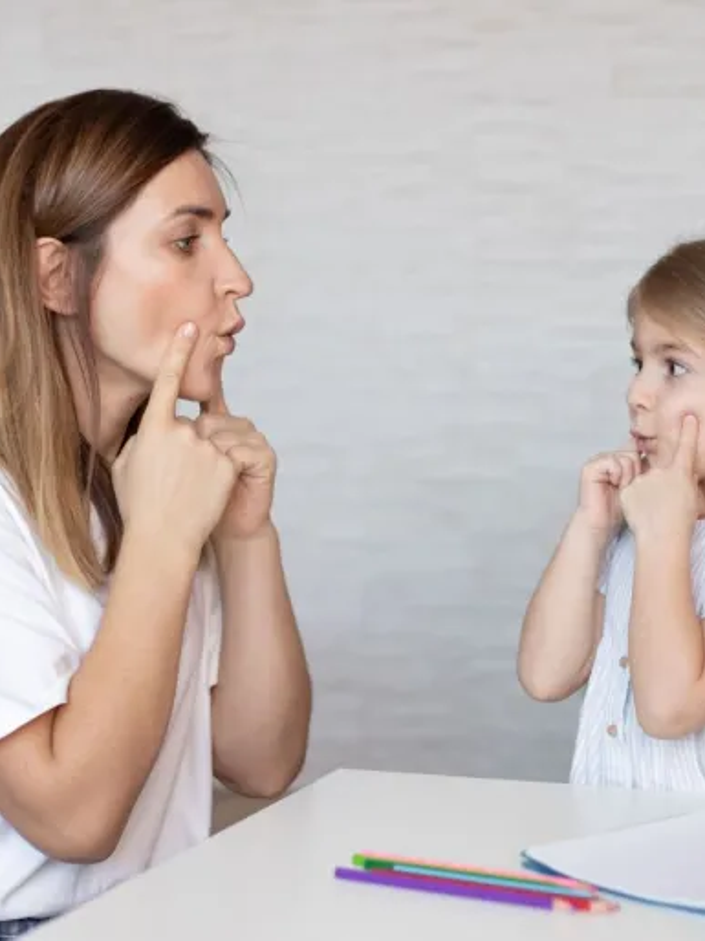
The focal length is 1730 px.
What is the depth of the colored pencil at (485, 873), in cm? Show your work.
Opposite edges: (351, 859), (590, 889)
Physical span across the line of sight ≈ 13.8 cm
Span in pixels = √((590 − 351)² + (889 − 859)²) = 241 px
Depth = focal length × physical span / span in pixels = 1730 × 13.8 / 241 = 99.1 cm
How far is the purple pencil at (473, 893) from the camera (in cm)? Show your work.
Opposite edges: (334, 871), (611, 909)
Physical span across the line of sight ≈ 15.4 cm
Span in pixels = √((611 − 334)² + (909 − 871)²) = 280 px
Depth = focal length × physical span / span in pixels = 1730 × 15.4 / 280 = 95.2 cm
